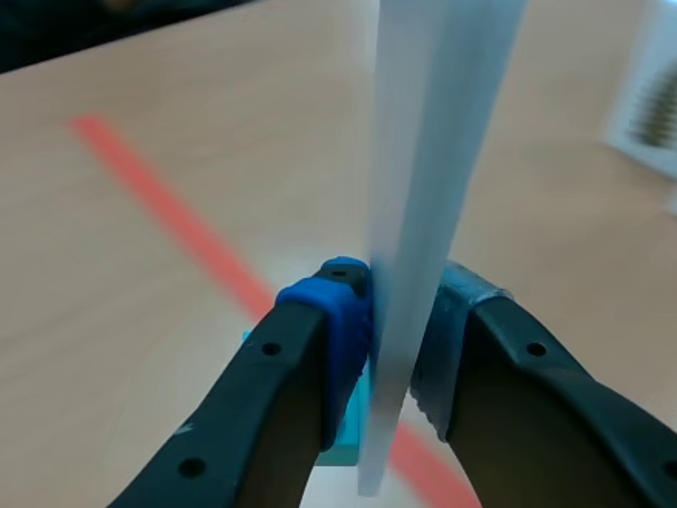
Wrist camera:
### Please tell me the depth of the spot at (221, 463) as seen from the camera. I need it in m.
0.07 m from the camera.

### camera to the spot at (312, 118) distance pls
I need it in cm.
The depth is 44 cm.

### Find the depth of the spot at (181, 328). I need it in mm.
Roughly 307 mm.

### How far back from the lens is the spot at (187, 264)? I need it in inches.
Maybe 13 in.

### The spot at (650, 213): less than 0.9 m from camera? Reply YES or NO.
YES.

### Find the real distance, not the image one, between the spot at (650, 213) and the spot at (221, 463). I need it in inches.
It comes to 15 in.

